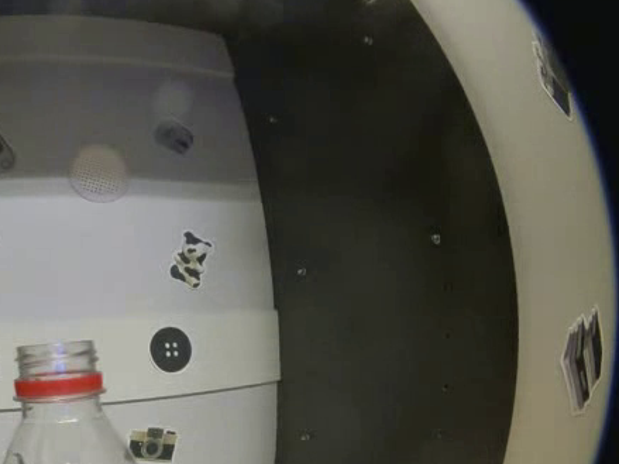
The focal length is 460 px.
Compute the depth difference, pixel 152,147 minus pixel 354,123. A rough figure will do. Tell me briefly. My estimate is 7 cm.
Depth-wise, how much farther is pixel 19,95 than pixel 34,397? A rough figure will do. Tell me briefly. It's 24 cm farther away.
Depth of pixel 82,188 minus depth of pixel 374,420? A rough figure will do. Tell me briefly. Close to 5 cm.
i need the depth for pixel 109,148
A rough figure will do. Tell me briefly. About 38 cm from the camera.
